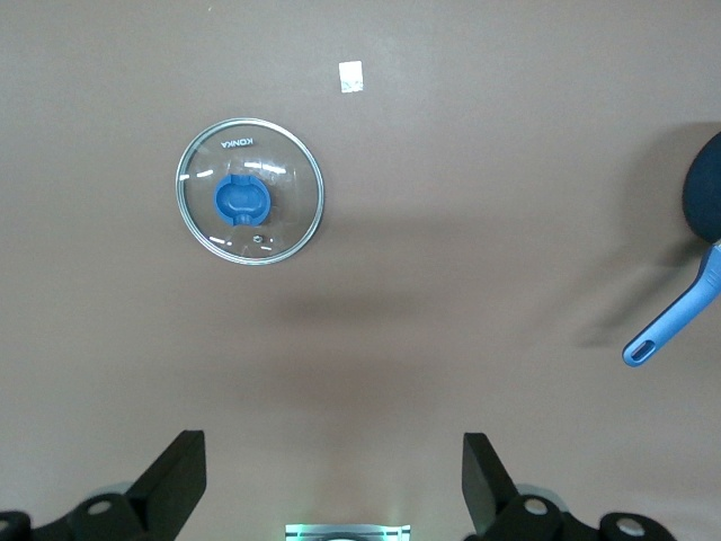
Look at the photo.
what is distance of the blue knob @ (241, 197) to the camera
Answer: Roughly 491 millimeters
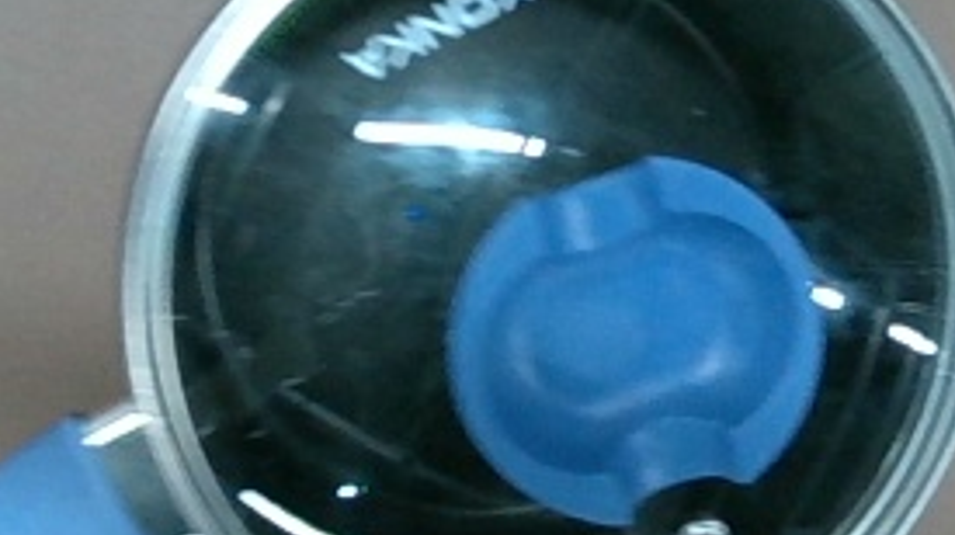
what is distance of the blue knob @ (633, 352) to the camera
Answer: Roughly 214 millimeters
